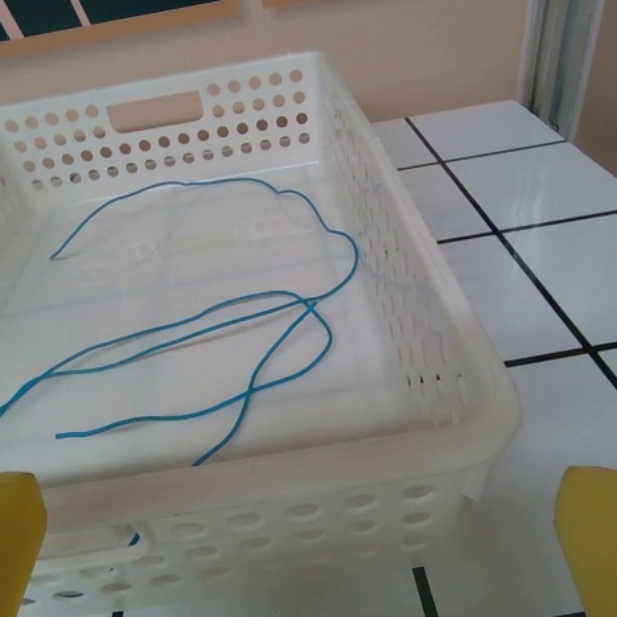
Q1. From the camera, how far is the white basket @ <348, 471>? Tell me briefly.
A1. In this image, the depth of the white basket @ <348, 471> is roughly 11.0 cm.

Q2. In this wrist-cam shot, is the white basket @ <348, 471> right of the fingers? Return a boolean.
A2. true

